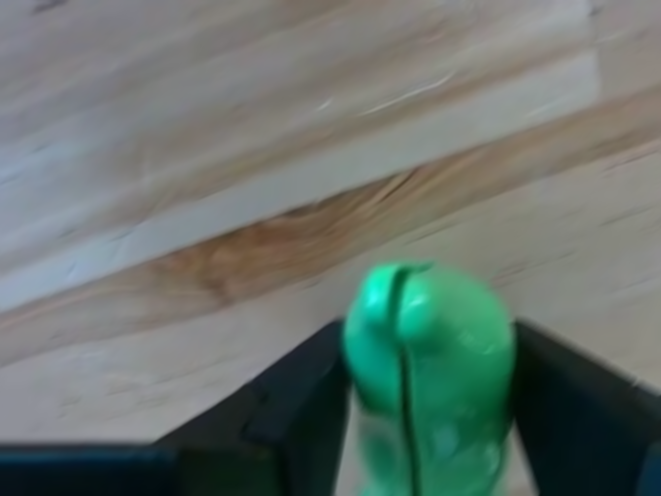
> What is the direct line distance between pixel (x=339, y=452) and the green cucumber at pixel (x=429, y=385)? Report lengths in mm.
About 25 mm
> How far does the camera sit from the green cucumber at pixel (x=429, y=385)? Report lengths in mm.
About 80 mm
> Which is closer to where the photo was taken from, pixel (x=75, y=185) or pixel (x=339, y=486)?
Pixel (x=75, y=185)
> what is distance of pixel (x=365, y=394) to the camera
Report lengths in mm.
About 86 mm
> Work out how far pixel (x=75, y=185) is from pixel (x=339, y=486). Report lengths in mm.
About 93 mm
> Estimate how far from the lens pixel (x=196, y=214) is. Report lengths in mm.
About 99 mm
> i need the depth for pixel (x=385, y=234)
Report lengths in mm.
About 97 mm
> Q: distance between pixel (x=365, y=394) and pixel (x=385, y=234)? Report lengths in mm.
About 31 mm
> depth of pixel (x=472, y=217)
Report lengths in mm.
About 94 mm
